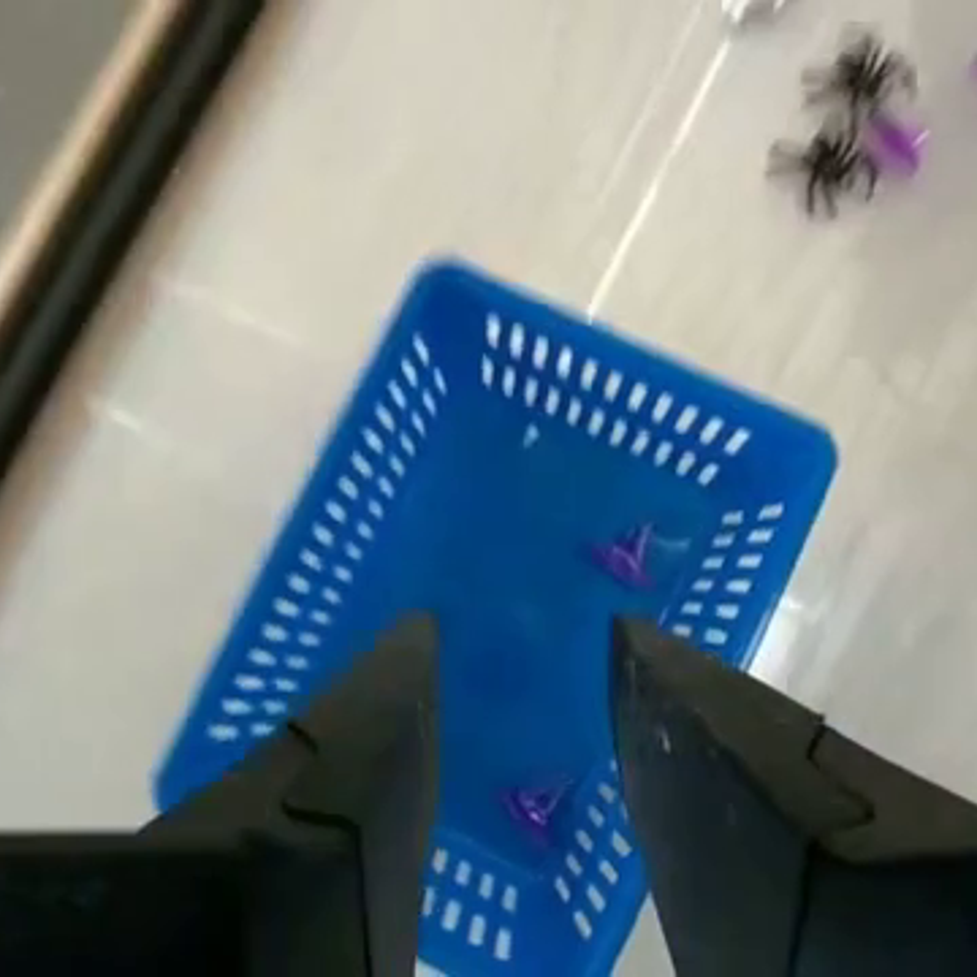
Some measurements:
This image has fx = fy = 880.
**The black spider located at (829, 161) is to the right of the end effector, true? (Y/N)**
Y

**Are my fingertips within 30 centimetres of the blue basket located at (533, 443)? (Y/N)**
Y

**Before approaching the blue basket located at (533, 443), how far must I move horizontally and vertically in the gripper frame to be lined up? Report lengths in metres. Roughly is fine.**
right 0.02 metres and down 0.02 metres

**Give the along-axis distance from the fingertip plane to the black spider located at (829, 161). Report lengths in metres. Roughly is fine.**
0.20 metres

